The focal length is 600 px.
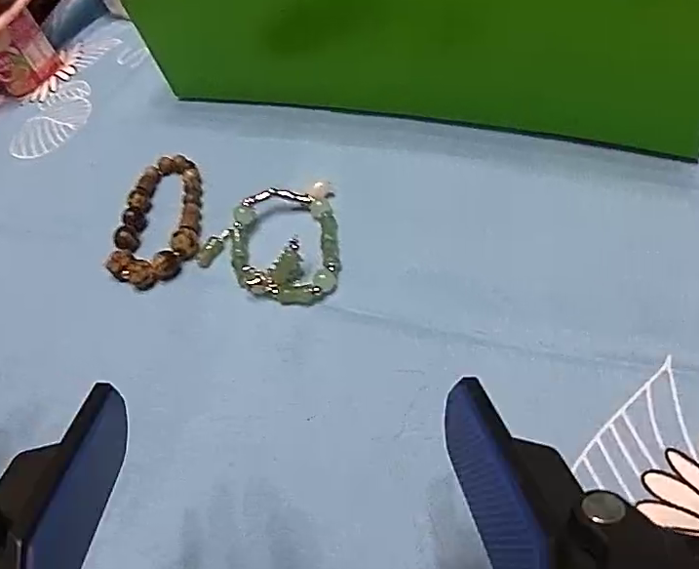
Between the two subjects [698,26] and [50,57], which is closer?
[698,26]

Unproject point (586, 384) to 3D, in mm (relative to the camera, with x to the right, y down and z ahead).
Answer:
(70, 30, 167)

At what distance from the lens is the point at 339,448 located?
177mm

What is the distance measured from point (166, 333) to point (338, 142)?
11.1 cm

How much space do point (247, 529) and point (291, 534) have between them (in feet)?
0.047

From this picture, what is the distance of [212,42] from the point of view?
26.6cm

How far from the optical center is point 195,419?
0.643 ft

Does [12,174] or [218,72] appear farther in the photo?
[12,174]

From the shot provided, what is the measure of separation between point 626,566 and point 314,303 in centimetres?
15.5

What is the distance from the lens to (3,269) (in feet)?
0.903

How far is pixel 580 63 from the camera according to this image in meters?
0.190

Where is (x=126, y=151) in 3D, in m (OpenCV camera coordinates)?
(-0.121, -0.072, 0.305)

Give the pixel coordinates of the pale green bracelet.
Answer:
(285, 251)

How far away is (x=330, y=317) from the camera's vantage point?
0.678 ft

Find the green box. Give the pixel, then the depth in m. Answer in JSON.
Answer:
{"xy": [446, 60], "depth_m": 0.218}

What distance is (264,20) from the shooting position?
0.240m

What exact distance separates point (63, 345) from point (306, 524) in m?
0.134

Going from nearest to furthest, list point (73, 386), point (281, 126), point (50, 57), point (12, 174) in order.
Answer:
point (73, 386)
point (281, 126)
point (12, 174)
point (50, 57)

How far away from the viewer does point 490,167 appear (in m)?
0.227
